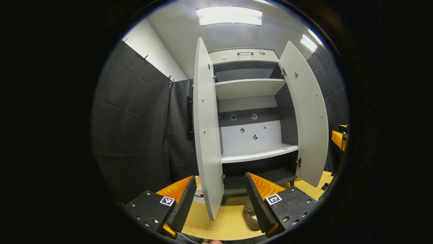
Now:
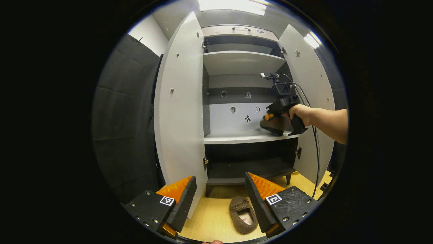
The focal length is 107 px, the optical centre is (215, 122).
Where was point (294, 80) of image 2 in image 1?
[293, 101]
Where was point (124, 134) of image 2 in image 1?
[140, 152]
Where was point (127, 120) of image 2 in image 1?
[141, 140]
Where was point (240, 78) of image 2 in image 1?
[246, 101]
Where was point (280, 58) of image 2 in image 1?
[280, 80]
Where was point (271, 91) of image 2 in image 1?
[274, 110]
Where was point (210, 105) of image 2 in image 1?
[222, 127]
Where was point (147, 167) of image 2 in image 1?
[161, 183]
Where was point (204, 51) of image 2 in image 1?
[215, 80]
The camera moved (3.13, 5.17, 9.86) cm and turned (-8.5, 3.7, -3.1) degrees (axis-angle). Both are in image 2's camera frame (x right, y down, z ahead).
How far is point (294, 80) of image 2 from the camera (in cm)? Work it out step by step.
Match in image 1: (293, 101)
Lens distortion: too large to triangulate
Depth ~ 40.1 cm
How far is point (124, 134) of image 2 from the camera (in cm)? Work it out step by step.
Match in image 1: (140, 152)
Lens distortion: too large to triangulate
Depth ~ 78.7 cm
